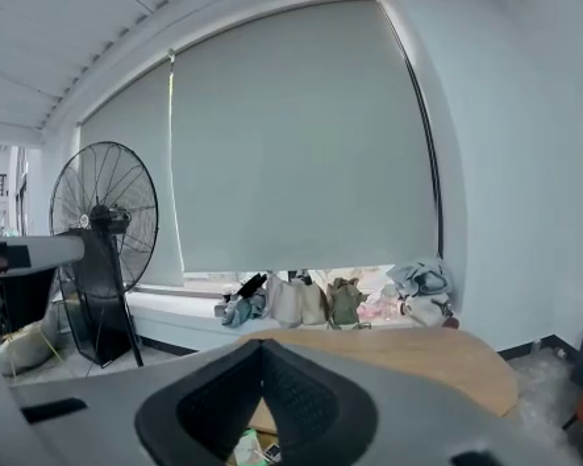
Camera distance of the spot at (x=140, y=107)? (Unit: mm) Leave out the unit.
1352
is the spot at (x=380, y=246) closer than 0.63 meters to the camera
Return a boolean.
false
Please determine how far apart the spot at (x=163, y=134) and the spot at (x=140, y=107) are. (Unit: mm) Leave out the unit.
524
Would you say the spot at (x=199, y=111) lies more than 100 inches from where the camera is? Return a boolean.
false
